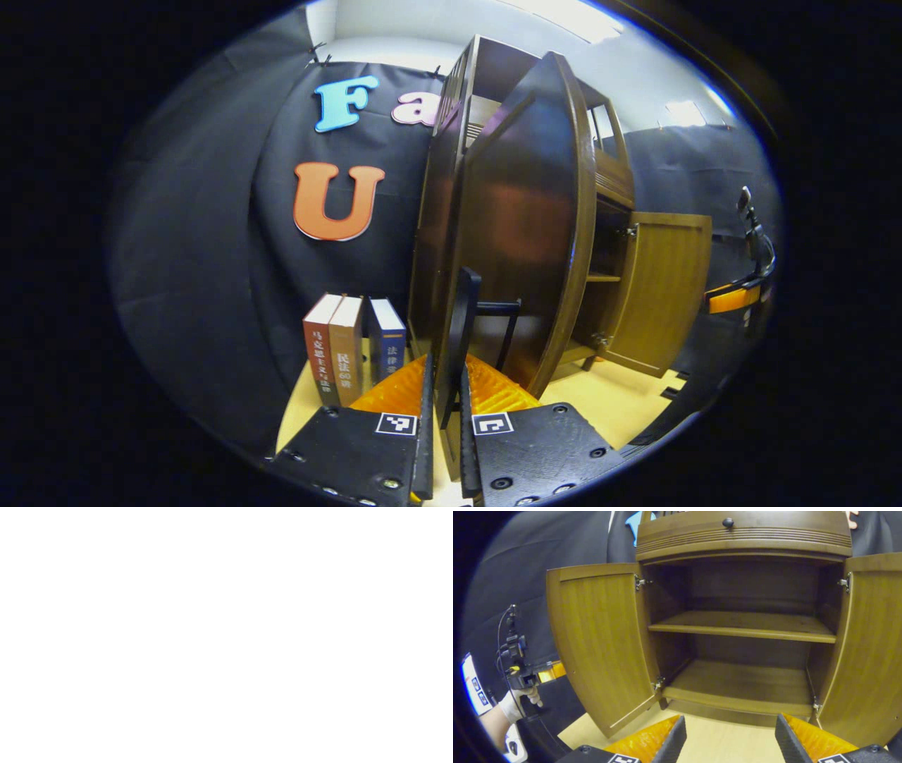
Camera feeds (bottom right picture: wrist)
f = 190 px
Does pixel <591, 696> or the shoe cabinet at <742, 541> sit farther from the camera? Answer in JSON.
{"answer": "pixel <591, 696>"}
Tell me how far into the scene pixel <673, 724> sits, measured from the camera. (in mm) Answer in JSON.
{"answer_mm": 134}
How far away from the viewer does pixel <803, 523> sit? (in mm) Answer in JSON.
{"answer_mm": 248}
